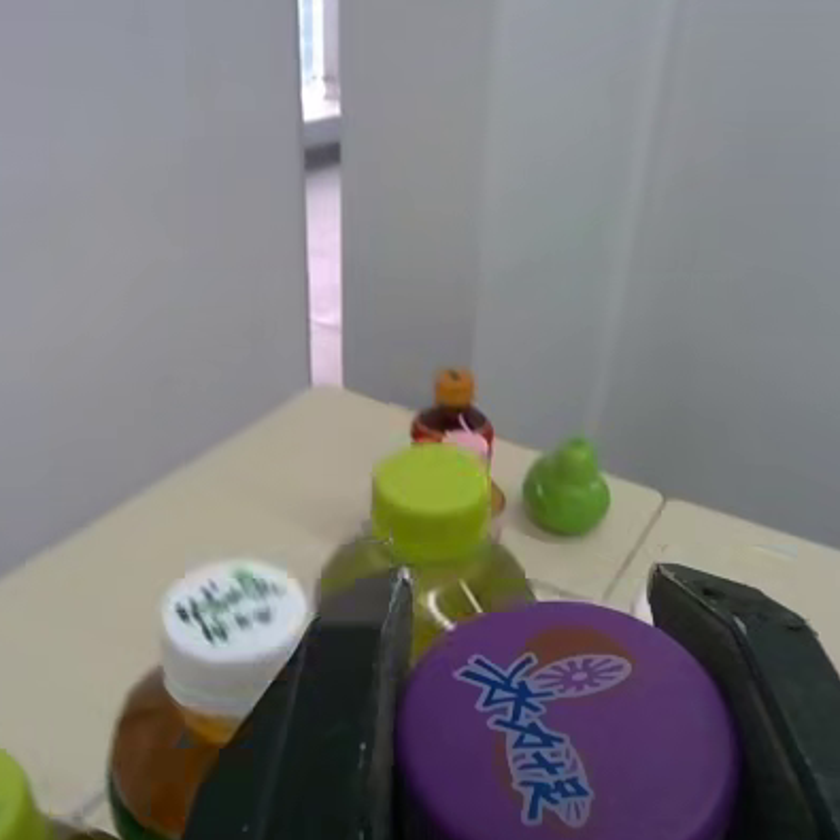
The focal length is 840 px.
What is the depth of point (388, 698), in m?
0.072
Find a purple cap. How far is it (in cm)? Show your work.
Location: (568, 743)
Edge pixels: (405, 792), (734, 792)
Apparent size = 734 - 405 = 329 px
Actual size: about 2.7 cm
Distance from the camera = focal length * actual size / apparent size = 840 * 2.7 / 329 = 6.9 cm
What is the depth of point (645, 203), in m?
0.865
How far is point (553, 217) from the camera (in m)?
0.895
